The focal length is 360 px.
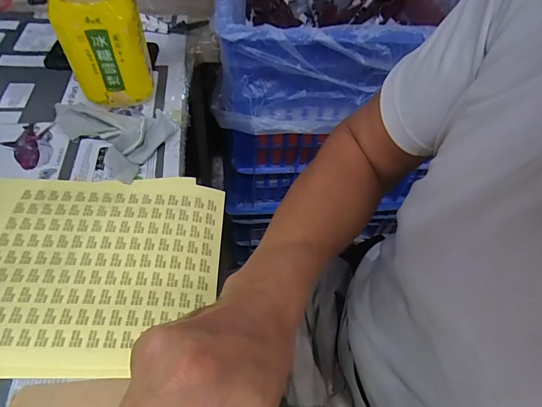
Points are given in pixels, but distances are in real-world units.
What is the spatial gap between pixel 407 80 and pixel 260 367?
242 millimetres

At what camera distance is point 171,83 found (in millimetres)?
569

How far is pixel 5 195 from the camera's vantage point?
416 mm

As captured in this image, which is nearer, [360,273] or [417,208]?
[417,208]

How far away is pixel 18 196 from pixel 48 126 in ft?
0.388

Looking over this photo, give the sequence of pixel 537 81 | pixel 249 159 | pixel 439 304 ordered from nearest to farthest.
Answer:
pixel 537 81 → pixel 439 304 → pixel 249 159

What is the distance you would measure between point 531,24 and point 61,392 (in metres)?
0.423

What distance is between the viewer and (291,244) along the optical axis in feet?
0.902

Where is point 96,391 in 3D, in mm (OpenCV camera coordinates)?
(-147, 158, 304)

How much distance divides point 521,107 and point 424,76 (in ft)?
0.310

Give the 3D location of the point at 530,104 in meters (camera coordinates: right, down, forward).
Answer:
(0.139, -0.053, 0.193)

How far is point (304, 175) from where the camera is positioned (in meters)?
0.353

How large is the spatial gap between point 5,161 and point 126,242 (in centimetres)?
20.7

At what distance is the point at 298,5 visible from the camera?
46.32 inches

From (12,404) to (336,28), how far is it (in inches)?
21.02

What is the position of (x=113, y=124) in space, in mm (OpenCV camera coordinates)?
(-207, -104, 475)

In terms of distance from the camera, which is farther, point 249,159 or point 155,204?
point 249,159

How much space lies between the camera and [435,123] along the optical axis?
274 millimetres

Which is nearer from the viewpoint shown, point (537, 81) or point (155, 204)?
point (537, 81)

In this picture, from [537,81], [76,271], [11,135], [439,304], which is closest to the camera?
[537,81]

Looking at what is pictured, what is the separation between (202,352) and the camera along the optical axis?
173mm

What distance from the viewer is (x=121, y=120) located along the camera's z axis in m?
0.480

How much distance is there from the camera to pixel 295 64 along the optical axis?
51.4 cm
